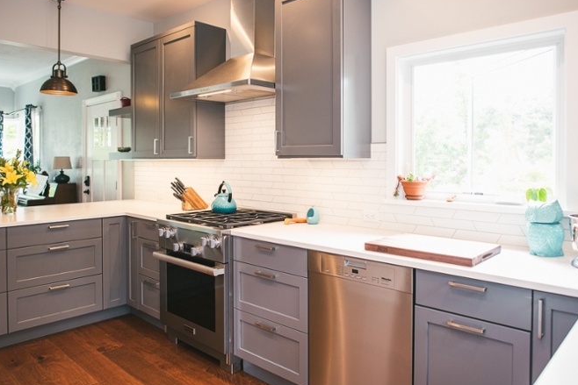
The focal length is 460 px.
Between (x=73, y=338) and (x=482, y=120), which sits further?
(x=73, y=338)

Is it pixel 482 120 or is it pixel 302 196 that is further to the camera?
pixel 302 196

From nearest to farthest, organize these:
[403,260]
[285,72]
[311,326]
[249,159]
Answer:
[403,260] < [311,326] < [285,72] < [249,159]

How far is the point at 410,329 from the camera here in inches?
81.9

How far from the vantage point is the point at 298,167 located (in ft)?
11.1

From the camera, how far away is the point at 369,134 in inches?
115

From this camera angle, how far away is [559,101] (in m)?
2.28

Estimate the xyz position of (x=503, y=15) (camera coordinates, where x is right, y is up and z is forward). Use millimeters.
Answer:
(1107, 915, 2372)

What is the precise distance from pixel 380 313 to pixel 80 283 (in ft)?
8.36

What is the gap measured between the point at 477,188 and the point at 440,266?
89cm

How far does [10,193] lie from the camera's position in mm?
3592

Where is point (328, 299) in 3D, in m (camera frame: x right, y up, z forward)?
(0.21, -0.56, 2.40)

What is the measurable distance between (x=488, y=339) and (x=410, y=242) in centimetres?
61

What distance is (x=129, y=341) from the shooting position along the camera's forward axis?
3438mm

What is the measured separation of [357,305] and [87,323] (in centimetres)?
257

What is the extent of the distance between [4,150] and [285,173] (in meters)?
8.16

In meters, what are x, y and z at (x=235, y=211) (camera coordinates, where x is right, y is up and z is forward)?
(-0.41, -0.15, 3.55)

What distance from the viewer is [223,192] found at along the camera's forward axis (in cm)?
360

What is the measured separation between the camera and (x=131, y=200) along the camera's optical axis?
4991mm

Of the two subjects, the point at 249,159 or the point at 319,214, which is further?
the point at 249,159

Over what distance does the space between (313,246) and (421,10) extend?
59.7 inches

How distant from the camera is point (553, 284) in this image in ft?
5.46

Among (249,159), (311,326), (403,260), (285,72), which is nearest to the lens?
(403,260)
